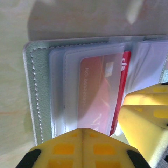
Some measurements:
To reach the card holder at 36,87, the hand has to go left.
